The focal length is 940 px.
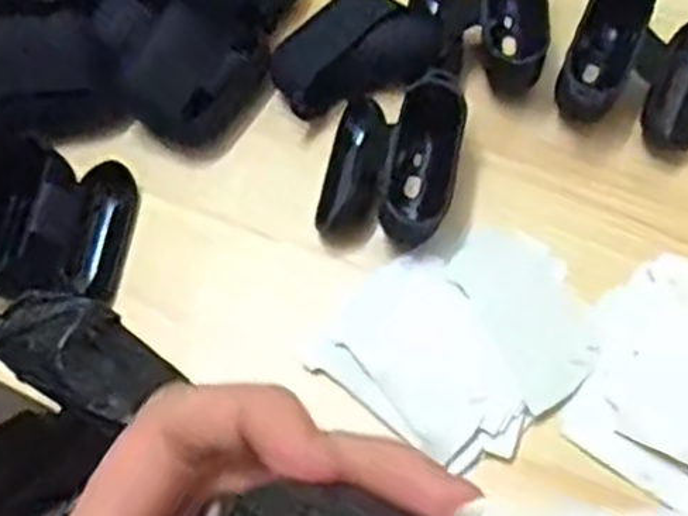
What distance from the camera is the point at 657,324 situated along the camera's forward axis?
368 mm

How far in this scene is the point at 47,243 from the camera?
0.378 meters

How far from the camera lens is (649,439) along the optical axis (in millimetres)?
349

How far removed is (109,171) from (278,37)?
0.097m

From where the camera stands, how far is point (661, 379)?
14.11 inches

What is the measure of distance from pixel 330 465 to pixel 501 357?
195 mm

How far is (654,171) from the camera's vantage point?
0.401 meters

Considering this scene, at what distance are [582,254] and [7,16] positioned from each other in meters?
0.258

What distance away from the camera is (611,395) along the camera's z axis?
0.356m

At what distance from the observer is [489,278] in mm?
377

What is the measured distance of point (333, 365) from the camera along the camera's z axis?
372 mm

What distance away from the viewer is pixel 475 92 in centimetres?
41.8

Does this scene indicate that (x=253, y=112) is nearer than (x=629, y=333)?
No

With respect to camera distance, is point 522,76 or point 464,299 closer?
point 464,299

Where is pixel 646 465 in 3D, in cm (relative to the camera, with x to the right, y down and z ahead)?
(11.2, 7.7, 34.7)

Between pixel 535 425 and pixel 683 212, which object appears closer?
pixel 535 425

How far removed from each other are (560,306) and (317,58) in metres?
0.144

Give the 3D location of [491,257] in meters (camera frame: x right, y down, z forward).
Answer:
(0.060, 0.000, 0.382)

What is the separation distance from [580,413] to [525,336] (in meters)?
0.036

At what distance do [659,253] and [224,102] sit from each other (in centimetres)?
19.5

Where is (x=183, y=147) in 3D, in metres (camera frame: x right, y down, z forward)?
(-0.070, -0.048, 0.415)
